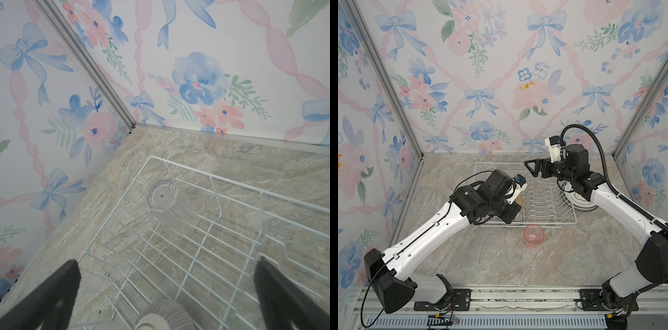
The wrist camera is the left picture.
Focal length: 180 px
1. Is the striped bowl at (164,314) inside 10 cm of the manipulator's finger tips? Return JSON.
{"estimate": false}
